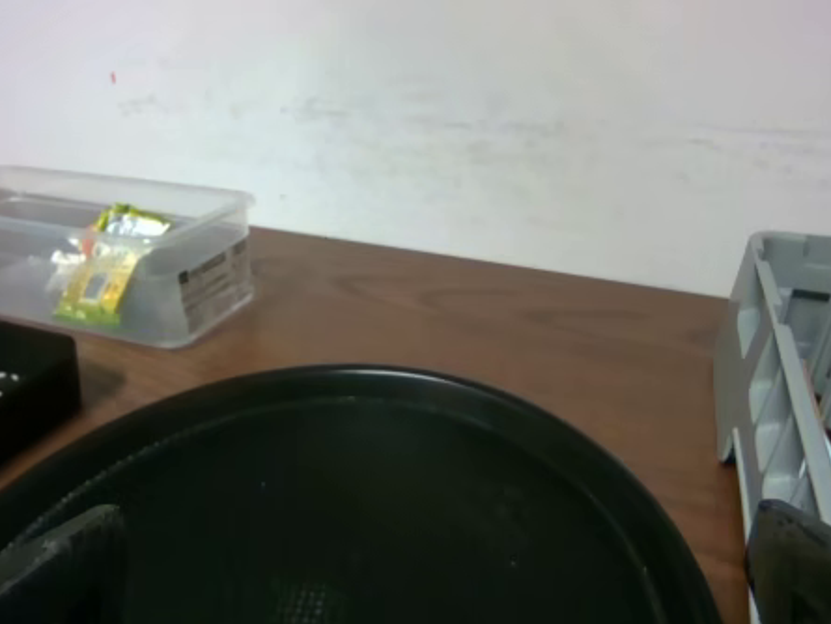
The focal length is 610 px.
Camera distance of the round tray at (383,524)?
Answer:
roughly 32.6 cm
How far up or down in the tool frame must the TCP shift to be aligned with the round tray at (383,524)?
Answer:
down 15.8 cm
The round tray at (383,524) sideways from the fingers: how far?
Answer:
left 3.1 cm
